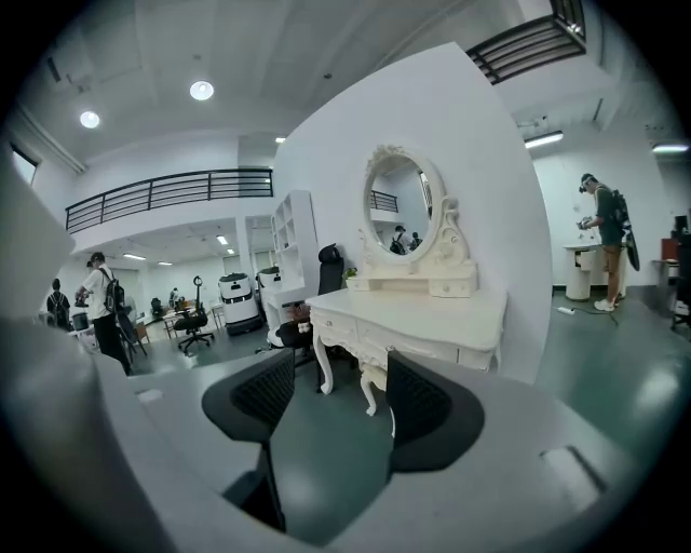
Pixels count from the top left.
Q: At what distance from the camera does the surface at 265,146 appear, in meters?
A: 3.735 m.
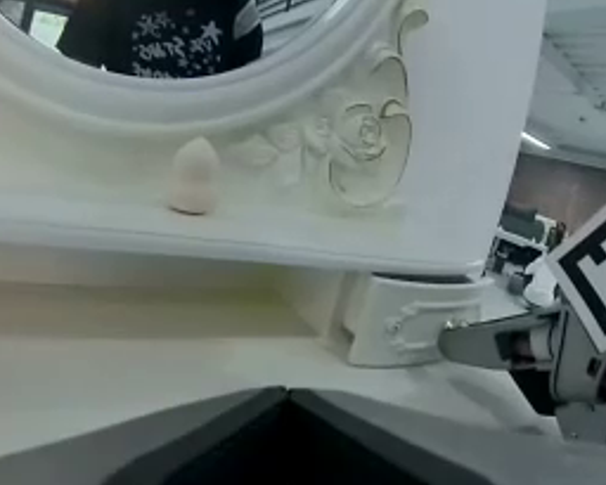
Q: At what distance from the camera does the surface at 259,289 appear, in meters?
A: 0.379 m.
